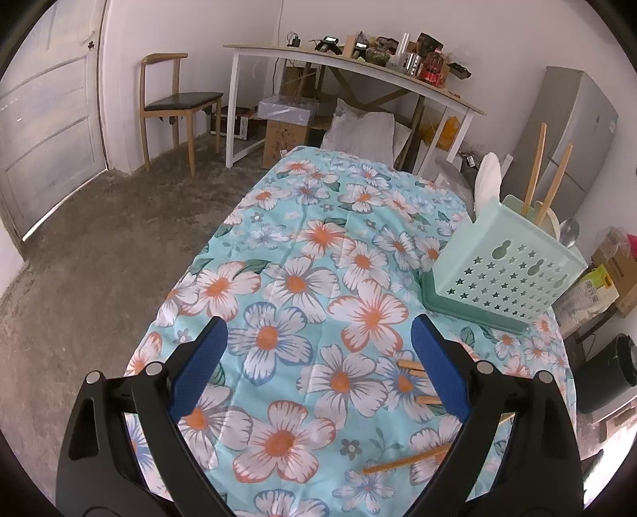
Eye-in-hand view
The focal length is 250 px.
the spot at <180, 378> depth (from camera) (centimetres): 6.3
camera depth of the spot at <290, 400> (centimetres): 15.6
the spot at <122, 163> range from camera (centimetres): 108.3
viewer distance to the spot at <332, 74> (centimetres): 170.7
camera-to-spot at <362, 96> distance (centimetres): 171.8
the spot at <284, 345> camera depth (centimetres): 18.3
